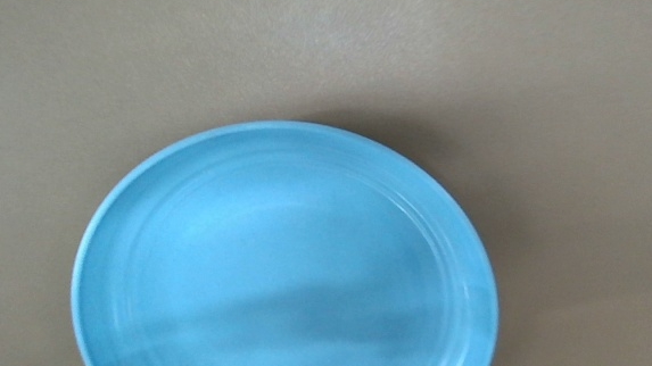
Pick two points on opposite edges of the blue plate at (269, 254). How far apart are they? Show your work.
True span ≈ 18.8 cm
Opposite edges: (72, 306), (488, 263)
Apparent span = sqrt((488 - 72)^2 + (306 - 263)^2) = 418 px
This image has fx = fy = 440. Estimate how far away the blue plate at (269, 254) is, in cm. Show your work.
Distance from the camera = focal length * true span / apparent span = 440 * 18.8 / 418 = 19.8 cm
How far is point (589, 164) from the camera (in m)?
0.212
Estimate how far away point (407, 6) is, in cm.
18.5
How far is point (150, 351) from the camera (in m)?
0.221
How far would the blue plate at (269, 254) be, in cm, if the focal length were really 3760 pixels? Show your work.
Distance from the camera = focal length * true span / apparent span = 3760 * 18.8 / 418 = 169.1 cm
